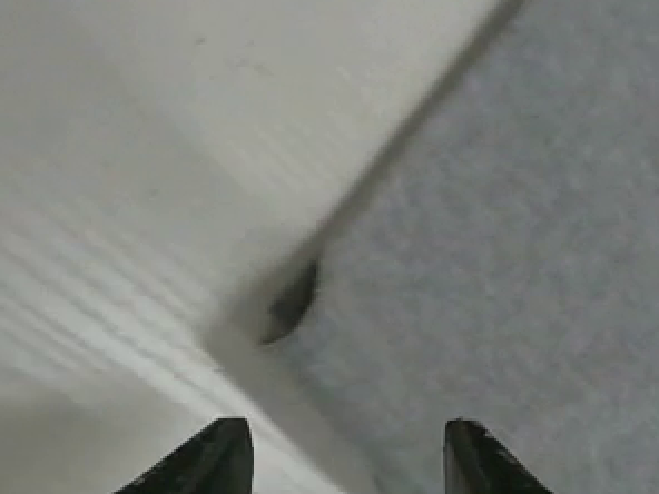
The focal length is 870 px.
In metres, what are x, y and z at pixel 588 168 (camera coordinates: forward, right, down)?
(0.268, 0.080, -0.024)

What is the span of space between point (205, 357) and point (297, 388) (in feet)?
0.08

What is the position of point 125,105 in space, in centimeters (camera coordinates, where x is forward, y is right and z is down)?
(18.5, -4.2, -2.9)

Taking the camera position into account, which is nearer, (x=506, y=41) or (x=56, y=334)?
(x=56, y=334)

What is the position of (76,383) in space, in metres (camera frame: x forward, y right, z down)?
(0.175, -0.051, 0.028)

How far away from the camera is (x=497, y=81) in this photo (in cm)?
24.8

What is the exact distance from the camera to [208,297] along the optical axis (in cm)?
19.3

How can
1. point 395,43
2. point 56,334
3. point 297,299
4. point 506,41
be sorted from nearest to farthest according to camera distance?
point 56,334
point 297,299
point 395,43
point 506,41

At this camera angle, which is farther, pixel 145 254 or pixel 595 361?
pixel 595 361

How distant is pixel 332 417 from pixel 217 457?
9.2 centimetres

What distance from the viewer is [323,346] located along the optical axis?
8.22 inches

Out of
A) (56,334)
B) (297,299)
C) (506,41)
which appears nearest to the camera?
(56,334)

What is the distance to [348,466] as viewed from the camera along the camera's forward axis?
0.21 meters

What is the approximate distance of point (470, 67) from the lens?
242 mm

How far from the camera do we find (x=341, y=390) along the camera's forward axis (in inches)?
8.29

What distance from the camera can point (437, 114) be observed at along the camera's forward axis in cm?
23.4

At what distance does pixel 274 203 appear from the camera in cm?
20.4

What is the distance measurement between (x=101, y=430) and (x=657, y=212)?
19.8cm

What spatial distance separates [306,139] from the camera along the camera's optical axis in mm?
210

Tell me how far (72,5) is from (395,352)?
10.9 centimetres

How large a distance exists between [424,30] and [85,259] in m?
0.11

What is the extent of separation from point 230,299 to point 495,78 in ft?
0.34

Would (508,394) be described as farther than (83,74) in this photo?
Yes
